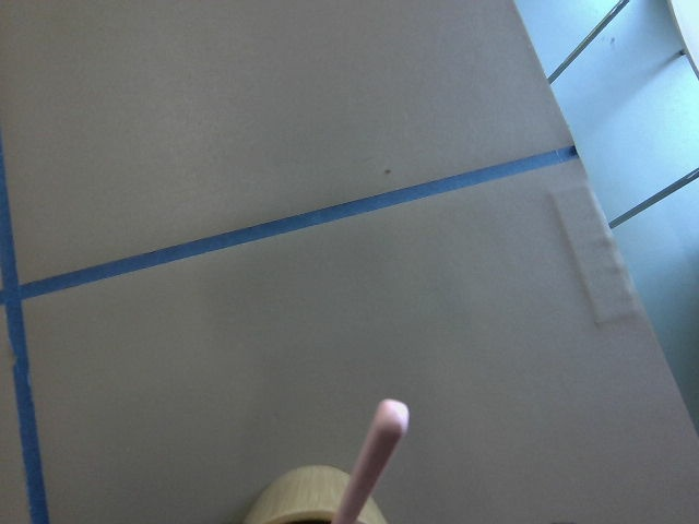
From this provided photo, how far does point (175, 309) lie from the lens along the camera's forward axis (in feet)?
1.069

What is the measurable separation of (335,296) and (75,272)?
6.68 inches

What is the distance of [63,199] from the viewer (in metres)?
0.340

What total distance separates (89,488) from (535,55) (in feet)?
1.399

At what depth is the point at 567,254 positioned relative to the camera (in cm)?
35.0

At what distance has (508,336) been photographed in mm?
334

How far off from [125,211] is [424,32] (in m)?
0.257

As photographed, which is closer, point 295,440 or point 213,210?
point 295,440

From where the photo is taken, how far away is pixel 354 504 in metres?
0.209

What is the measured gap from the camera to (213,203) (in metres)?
0.345

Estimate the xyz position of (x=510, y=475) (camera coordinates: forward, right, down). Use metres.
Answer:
(0.312, 0.099, 0.133)

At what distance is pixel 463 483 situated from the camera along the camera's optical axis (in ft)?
1.017

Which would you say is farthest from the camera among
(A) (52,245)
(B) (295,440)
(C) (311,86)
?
(C) (311,86)

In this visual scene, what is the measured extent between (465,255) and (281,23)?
224 mm

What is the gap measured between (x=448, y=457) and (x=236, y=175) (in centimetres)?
23.2

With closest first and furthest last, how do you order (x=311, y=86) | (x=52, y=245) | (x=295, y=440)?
(x=295, y=440), (x=52, y=245), (x=311, y=86)

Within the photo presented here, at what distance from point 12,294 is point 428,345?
0.270 m

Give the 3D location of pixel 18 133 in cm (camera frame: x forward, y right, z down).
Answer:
(35.0, -23.1, -8.8)

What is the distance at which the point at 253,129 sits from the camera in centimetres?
36.0

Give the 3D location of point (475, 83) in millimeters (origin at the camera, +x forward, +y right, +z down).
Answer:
(379, 94, -133)

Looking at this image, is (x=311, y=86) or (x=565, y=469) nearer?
(x=565, y=469)

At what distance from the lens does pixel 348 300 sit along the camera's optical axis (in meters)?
0.334
